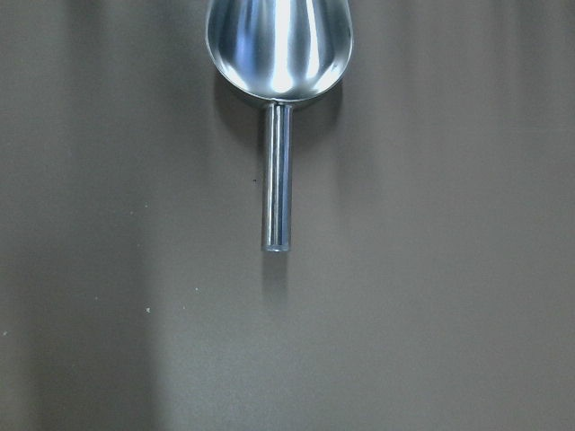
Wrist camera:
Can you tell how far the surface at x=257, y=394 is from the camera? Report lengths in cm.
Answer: About 31 cm.
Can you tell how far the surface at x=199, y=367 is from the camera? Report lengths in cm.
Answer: About 30 cm.
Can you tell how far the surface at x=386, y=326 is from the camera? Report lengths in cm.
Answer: About 32 cm.
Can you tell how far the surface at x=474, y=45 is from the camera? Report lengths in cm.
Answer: About 33 cm.
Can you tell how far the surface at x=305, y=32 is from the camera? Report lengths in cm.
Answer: About 29 cm.
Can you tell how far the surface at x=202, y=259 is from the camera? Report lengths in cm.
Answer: About 30 cm.
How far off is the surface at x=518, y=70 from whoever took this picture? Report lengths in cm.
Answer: About 33 cm.
